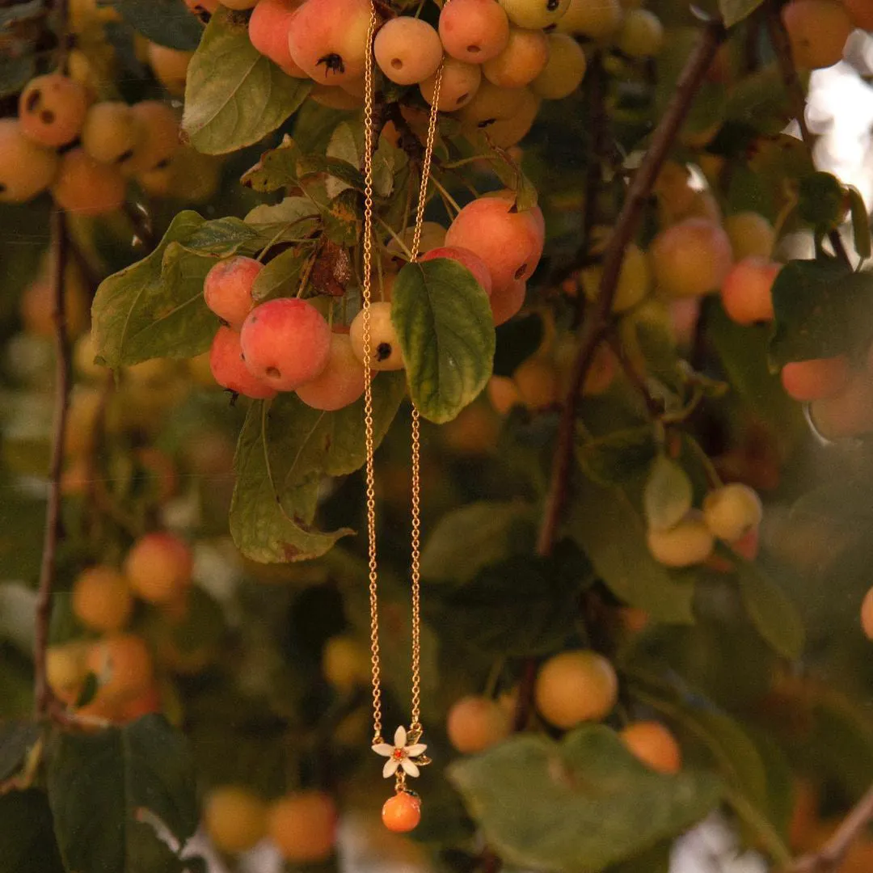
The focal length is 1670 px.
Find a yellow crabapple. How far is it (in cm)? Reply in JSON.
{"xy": [575, 688], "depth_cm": 45.6}
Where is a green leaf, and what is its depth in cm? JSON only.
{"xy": [298, 470], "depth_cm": 41.4}
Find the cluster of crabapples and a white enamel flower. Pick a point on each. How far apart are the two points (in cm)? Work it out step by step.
Cluster of crabapples: pixel (339, 349), depth: about 38.3 cm
White enamel flower: pixel (400, 754), depth: about 39.1 cm
Gap in the image plane: about 9.5 cm
Depth gap = 39.1 - 38.3 = 0.8 cm
Straight-line distance = sqrt(gap in the image plane^2 + depth gap^2) = sqrt(9.5^2 + 0.8^2) = 9.5 cm
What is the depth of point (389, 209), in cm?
40.0
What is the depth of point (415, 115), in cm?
40.8
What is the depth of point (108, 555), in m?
0.560
